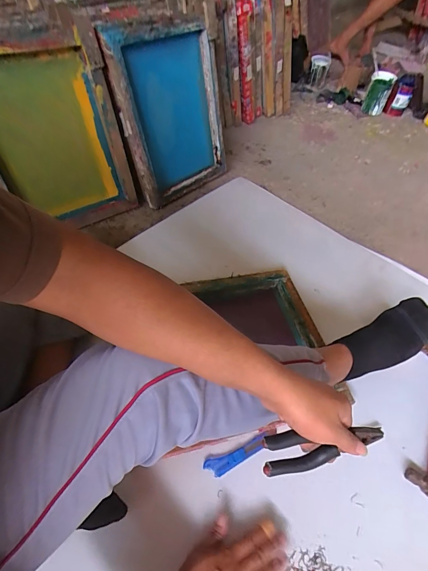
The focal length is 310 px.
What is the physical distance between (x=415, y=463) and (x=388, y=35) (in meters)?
2.453

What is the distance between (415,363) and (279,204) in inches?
23.03

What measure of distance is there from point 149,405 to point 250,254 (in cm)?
60.5

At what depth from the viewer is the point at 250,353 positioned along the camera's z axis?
32.2 centimetres

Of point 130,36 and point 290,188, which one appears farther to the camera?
point 290,188

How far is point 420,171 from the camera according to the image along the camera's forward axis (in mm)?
1211

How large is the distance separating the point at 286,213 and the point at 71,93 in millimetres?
668

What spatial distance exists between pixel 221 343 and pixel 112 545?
0.423 m

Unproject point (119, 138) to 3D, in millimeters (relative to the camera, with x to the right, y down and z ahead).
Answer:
(-266, -412, 864)

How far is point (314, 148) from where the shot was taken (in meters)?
1.244

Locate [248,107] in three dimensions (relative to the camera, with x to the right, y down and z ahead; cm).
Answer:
(13.9, -72.0, 124.3)

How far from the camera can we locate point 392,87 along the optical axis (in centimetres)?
136.7

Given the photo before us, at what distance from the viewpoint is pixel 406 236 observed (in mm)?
999

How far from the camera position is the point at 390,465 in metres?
0.576

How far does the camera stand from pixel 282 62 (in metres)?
1.157

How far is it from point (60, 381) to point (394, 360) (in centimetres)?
58.5

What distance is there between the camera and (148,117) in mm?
888

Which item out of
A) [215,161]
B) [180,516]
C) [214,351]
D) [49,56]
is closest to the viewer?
[214,351]

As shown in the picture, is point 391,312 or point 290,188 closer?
point 391,312

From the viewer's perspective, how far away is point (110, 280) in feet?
0.945

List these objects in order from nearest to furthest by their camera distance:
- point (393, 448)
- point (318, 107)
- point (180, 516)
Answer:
point (180, 516)
point (393, 448)
point (318, 107)

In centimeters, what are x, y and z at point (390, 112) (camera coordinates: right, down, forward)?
(82.5, -80.9, 143.4)

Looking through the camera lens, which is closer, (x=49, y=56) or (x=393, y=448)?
(x=393, y=448)
